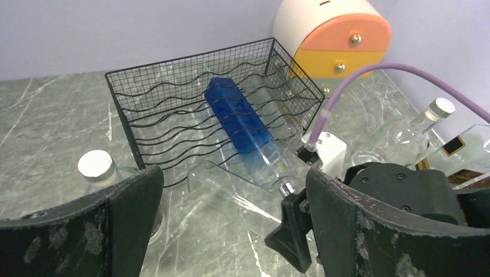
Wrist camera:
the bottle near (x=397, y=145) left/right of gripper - Right.
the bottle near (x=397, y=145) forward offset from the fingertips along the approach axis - 21.6 centimetres.
